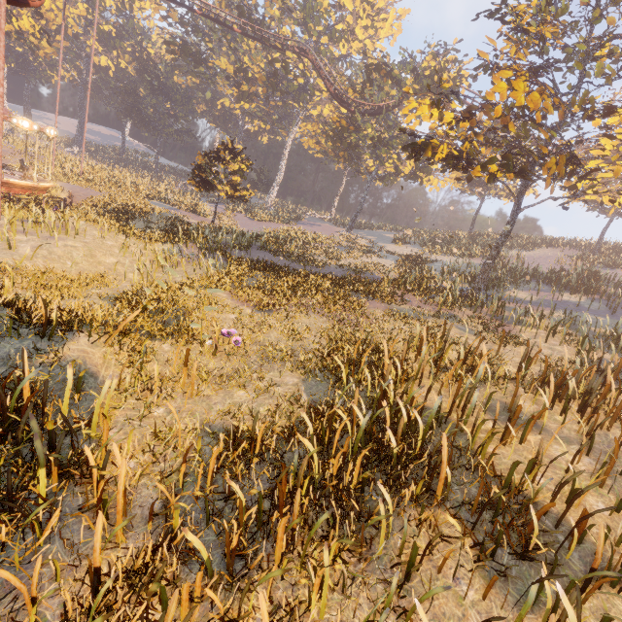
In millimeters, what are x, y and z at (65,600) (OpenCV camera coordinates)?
(-2586, 3047, 3277)

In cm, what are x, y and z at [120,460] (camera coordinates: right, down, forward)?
(-255, 199, 415)

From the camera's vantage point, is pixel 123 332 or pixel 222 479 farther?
pixel 123 332

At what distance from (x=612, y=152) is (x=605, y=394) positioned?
9656 mm

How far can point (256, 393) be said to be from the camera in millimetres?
7430

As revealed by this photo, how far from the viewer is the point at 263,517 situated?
4473 mm

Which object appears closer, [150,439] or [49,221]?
[150,439]

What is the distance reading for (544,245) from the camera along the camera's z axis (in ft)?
116

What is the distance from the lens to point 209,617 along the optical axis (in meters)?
3.32

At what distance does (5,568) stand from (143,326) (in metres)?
6.07

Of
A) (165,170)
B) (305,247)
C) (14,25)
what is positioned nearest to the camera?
(305,247)

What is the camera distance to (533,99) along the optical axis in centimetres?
969

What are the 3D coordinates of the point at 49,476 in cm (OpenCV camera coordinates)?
(-376, 238, 446)

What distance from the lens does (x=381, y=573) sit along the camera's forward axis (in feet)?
12.7

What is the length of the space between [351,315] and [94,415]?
933 cm

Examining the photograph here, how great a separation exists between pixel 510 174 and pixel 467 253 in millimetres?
22375

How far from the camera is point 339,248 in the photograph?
96.3ft

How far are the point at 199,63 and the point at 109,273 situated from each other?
45703mm

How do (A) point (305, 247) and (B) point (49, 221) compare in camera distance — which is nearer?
(B) point (49, 221)

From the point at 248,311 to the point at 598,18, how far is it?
16.0m

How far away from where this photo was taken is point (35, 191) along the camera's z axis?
21297 mm

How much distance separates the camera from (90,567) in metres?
3.31

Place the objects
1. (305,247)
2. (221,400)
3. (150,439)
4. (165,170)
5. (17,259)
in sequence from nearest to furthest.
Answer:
(150,439), (221,400), (17,259), (305,247), (165,170)
